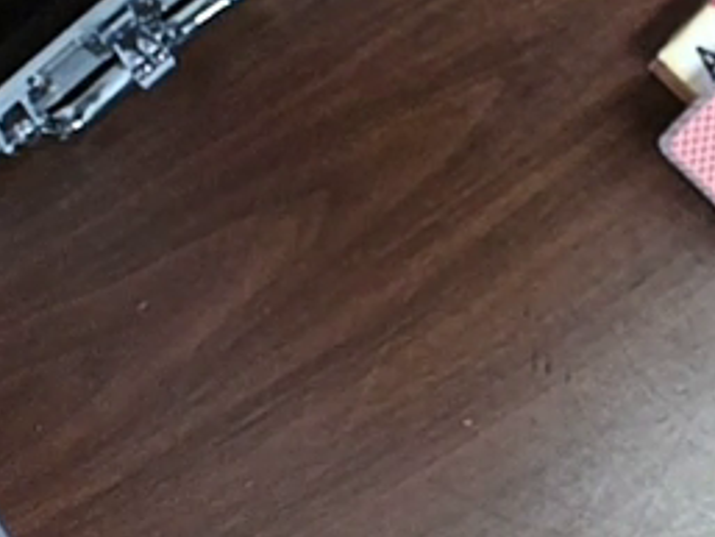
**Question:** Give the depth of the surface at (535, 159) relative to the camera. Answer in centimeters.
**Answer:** 31.8

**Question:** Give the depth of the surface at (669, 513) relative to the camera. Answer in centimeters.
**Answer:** 31.4

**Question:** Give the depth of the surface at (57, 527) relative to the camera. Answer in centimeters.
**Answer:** 34.4

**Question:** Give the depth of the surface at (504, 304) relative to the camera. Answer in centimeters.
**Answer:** 32.0

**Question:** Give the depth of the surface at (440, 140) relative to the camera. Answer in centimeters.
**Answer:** 32.3

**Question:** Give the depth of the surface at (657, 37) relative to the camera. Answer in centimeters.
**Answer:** 31.1

